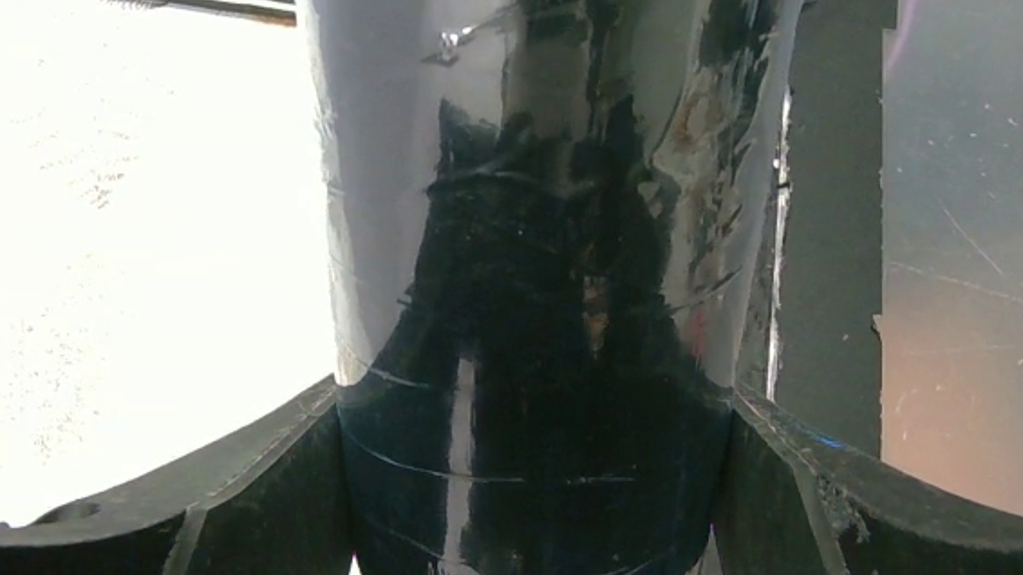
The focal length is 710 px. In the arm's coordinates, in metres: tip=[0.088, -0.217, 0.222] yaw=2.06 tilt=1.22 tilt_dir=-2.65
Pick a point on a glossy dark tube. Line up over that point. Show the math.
Glossy dark tube: at (552, 35)
Where the gripper would land: (537, 381)
Error right in the picture ≈ 0.002 m
Error up in the picture ≈ 0.014 m
Picture right, in the arm's axes = (cos(yaw), sin(yaw)) = (cos(2.06), sin(2.06)) = (-0.470, 0.883)
Picture up, in the arm's axes = (-sin(yaw), cos(yaw)) = (-0.883, -0.470)
Move = error right × picture right + error up × picture up = 0.002 × (-0.470, 0.883) + 0.014 × (-0.883, -0.470) = (-0.013, -0.005) m
New position = tip + move = (0.088, -0.217) + (-0.013, -0.005) = (0.075, -0.222) m
Length of the move = √((-0.013)² + (-0.005)²) = 0.014 m
Lined up before the move (within 0.02 m)? 0.014 < 0.02, so yes
